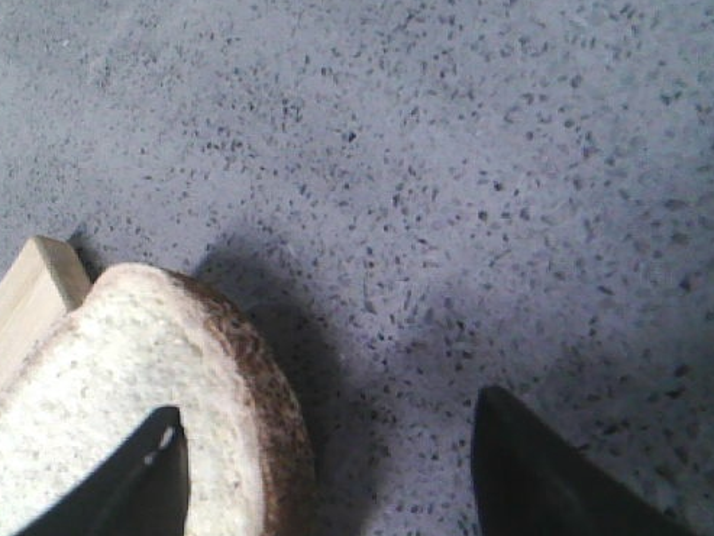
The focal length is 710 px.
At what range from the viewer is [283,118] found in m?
0.217

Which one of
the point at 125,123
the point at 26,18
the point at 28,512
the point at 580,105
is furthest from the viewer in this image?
the point at 26,18

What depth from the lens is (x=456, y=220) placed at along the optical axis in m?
0.172

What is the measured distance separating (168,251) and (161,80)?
0.070 meters

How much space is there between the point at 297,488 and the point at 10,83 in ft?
0.909

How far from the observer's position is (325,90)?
209 mm

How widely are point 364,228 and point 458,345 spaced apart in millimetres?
43

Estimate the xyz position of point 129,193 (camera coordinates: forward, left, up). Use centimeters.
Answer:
(25.5, 8.3, 2.7)

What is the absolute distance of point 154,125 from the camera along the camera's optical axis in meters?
0.256

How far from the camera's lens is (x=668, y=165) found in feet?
0.481

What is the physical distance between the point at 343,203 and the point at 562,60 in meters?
0.065

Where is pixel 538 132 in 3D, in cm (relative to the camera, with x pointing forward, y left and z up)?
(16.5, -4.1, 3.1)

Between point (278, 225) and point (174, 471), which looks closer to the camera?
point (174, 471)

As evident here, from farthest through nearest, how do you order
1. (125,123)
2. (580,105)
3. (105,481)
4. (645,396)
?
(125,123), (580,105), (645,396), (105,481)

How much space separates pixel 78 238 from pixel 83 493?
20.1cm

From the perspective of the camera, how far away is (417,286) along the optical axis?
0.570 feet

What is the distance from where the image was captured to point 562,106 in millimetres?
163

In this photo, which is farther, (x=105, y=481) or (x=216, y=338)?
(x=216, y=338)

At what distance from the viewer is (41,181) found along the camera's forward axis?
0.296m

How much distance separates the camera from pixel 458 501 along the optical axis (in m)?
0.155

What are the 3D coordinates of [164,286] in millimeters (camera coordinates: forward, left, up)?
(178, 49, -5)

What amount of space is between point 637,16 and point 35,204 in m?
0.239
